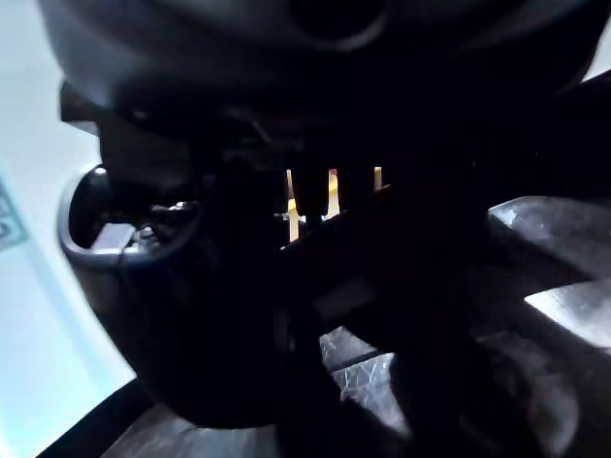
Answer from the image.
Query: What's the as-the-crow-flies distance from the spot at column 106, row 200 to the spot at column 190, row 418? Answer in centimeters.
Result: 4.4 centimeters
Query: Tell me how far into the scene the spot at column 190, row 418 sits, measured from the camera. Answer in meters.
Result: 0.057 meters
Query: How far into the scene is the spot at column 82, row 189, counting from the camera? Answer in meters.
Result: 0.051 meters
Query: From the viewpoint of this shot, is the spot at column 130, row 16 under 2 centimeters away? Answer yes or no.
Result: no
